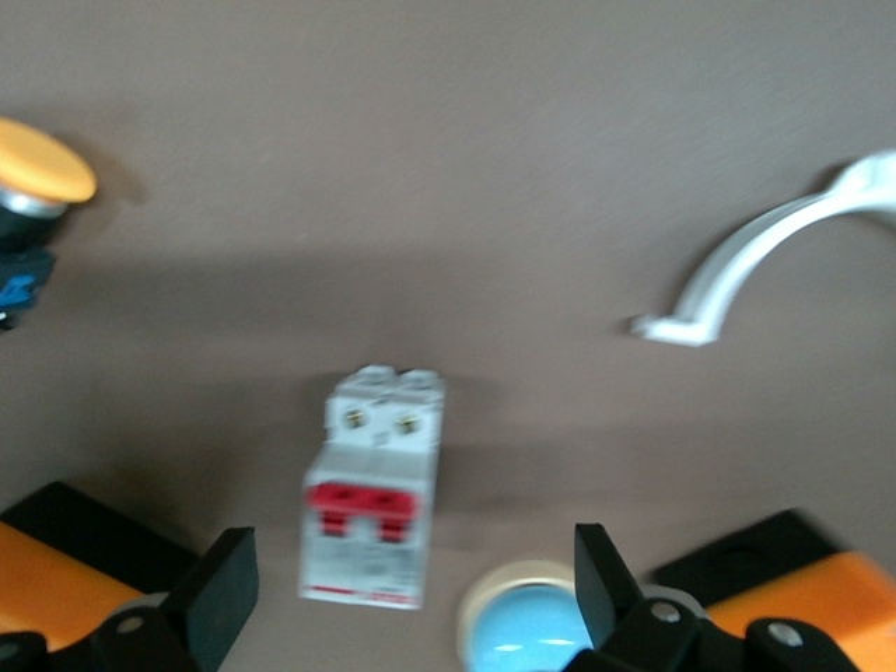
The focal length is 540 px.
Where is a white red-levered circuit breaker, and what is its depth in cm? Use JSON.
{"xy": [370, 487], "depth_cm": 16.1}
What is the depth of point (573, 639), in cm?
20.9
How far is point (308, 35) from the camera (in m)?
0.20
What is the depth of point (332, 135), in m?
0.20
